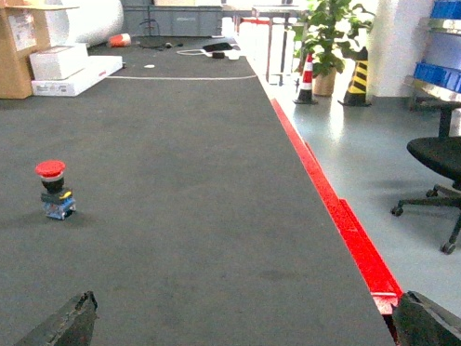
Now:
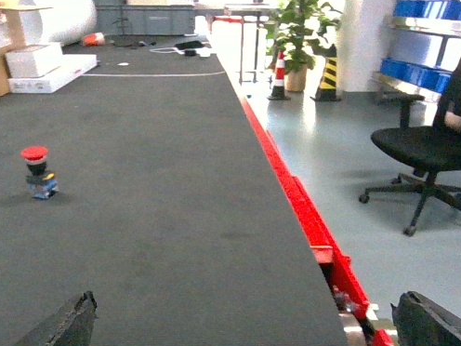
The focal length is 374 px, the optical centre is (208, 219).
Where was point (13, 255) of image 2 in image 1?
[21, 291]
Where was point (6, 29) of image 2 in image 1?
[31, 29]
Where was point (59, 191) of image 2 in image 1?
[76, 210]
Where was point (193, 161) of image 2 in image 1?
[226, 177]
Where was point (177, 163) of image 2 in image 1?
[208, 179]
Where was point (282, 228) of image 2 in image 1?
[333, 266]
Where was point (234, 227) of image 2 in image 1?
[277, 263]
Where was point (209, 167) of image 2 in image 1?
[244, 185]
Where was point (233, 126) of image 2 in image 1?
[268, 137]
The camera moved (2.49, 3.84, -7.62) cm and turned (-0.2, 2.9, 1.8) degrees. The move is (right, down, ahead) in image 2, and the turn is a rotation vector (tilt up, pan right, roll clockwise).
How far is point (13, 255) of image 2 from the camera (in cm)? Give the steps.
In image 1: (21, 291)
Lens distortion: small
With the camera's turn undone = (21, 291) rotated by (0.2, -2.9, -1.8) degrees = (-1, 298)
Shift in y = 298 - 255 = 43 px
Pixels from centre = 298 - 219 = 79 px
Depth = (focal length * move down - pixels from centre * move ahead) / shift = (374 * 3.84 - 79 * (-7.62)) / 43 = (1436.16 - (-601.98)) / 43 = 2038.14 / 43 = 47.4 cm
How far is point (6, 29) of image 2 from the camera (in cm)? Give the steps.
In image 1: (31, 29)
Lens distortion: small
With the camera's turn undone = (31, 29) rotated by (0.2, -2.9, -1.8) degrees = (1, 28)
Shift in x = 1 - 6 = -5 px, too small to triangulate
Depth by eye: about 119.0 cm
